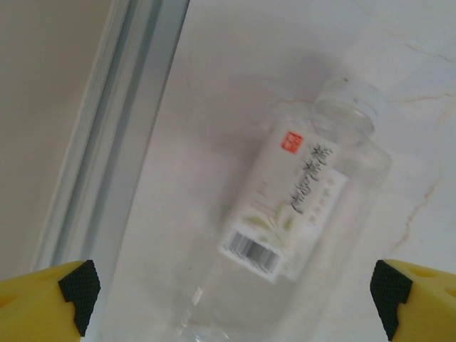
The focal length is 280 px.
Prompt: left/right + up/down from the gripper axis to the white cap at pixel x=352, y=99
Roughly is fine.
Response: Move 0.07m to the right and 0.04m up.

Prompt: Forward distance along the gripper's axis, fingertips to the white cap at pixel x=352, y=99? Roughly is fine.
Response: Still 0.09m.

